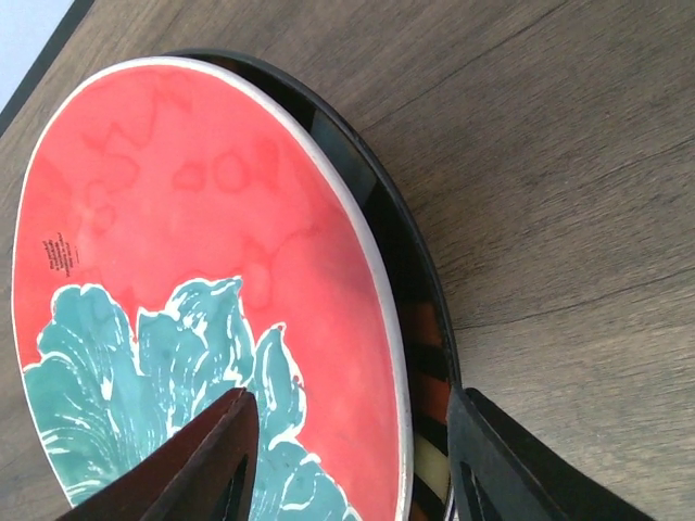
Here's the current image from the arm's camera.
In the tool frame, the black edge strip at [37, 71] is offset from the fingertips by 0.22 meters to the left, 0.07 meters up and 0.25 meters forward.
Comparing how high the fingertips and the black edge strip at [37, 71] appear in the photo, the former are lower.
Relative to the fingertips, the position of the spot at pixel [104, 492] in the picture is lower.
